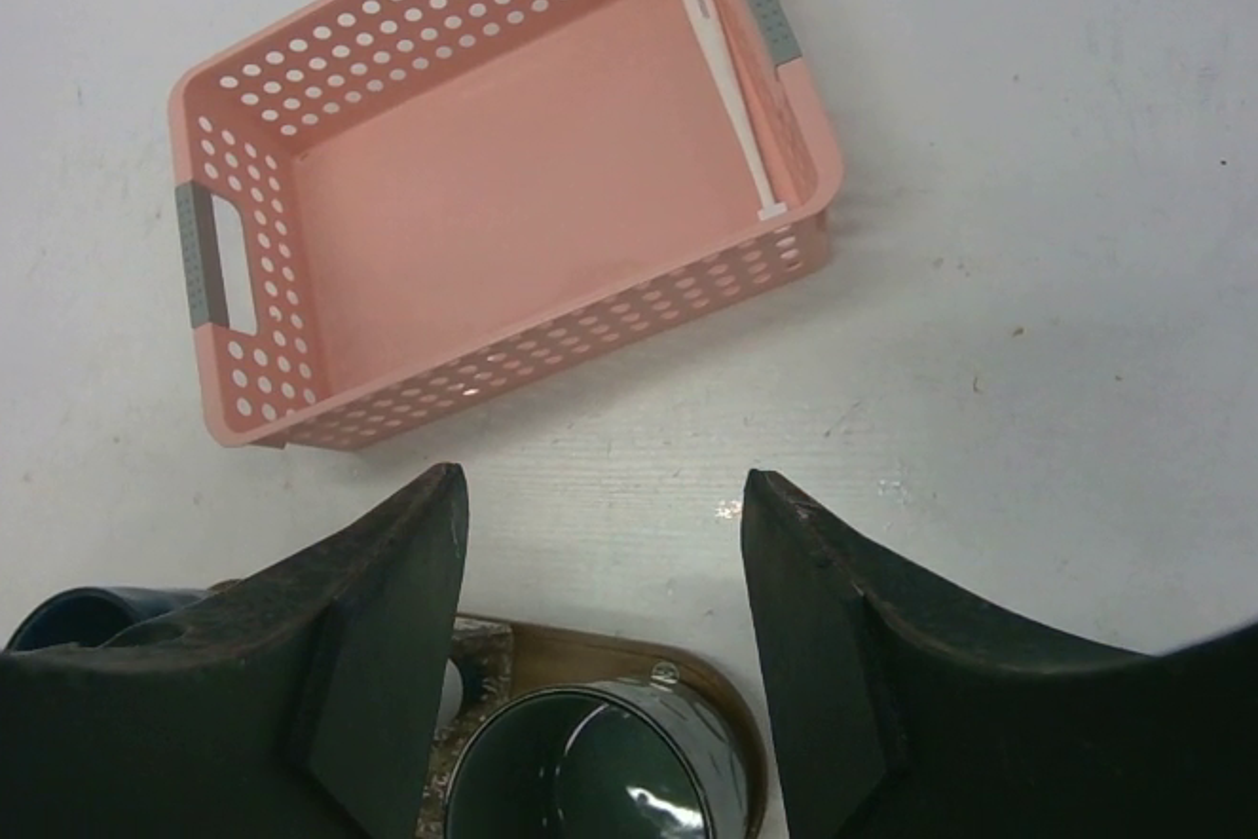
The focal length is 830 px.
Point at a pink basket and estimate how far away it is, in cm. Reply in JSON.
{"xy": [460, 137], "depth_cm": 46.4}
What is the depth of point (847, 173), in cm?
39.3
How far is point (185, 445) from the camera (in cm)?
47.7
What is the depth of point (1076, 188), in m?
0.36
